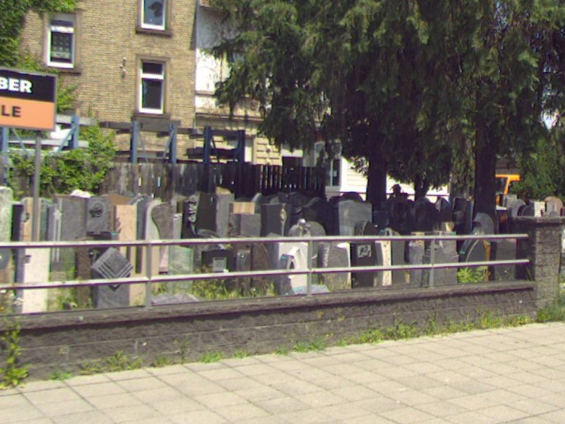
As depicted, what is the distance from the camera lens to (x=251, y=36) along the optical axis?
17981mm

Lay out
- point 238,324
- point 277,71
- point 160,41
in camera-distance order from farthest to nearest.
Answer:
point 160,41, point 277,71, point 238,324

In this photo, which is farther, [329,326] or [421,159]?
[421,159]

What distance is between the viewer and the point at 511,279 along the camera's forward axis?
8302mm

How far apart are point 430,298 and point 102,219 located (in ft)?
20.1

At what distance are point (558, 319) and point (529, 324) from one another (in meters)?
0.50

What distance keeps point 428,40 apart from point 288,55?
486cm

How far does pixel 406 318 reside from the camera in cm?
753

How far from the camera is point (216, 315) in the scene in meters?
6.51

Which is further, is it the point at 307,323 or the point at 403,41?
the point at 403,41

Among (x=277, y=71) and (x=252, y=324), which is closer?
(x=252, y=324)

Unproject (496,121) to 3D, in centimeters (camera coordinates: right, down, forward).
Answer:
(386, -158, 1380)

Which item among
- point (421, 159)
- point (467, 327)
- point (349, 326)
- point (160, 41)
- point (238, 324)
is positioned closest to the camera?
point (238, 324)

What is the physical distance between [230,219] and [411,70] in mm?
3951

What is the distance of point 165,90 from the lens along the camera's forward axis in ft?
101

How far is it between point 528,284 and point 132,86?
79.3ft

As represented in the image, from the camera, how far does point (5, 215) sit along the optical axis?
16.3m

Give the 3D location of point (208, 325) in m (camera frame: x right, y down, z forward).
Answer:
(-0.57, 0.87, 6.45)

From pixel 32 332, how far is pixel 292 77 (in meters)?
11.9

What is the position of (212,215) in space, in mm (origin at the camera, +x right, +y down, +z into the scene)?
(-1073, 53, 13058)

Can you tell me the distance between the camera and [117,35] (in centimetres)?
3031

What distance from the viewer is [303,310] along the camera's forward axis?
6.94 metres

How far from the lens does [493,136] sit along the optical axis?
585 inches
